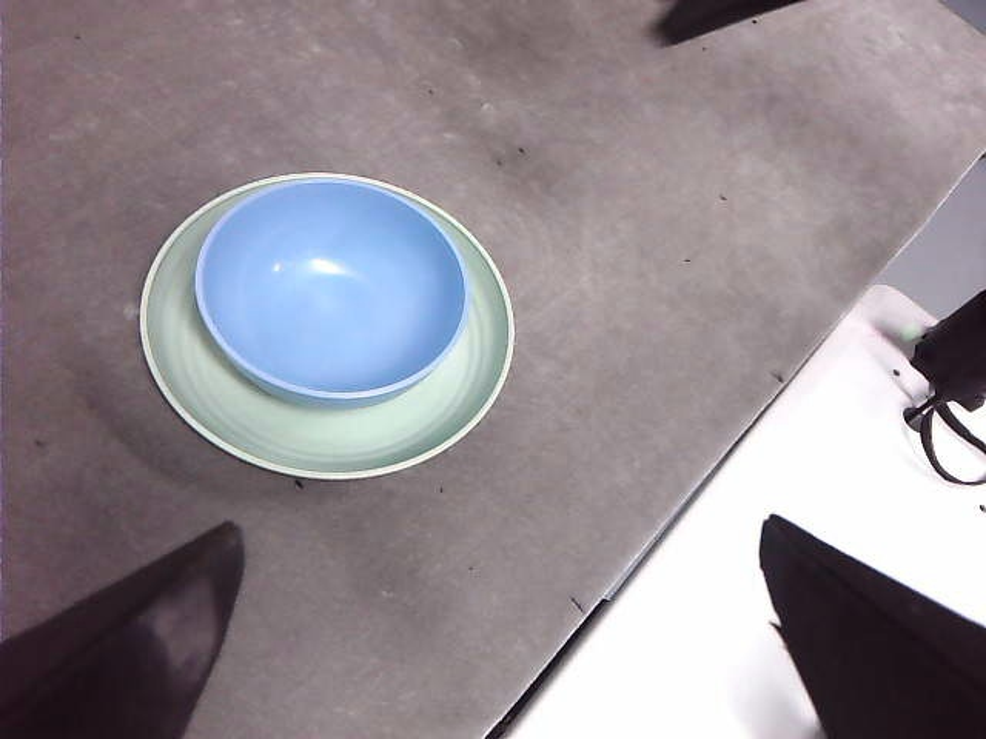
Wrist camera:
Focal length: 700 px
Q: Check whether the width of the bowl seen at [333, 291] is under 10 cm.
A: No.
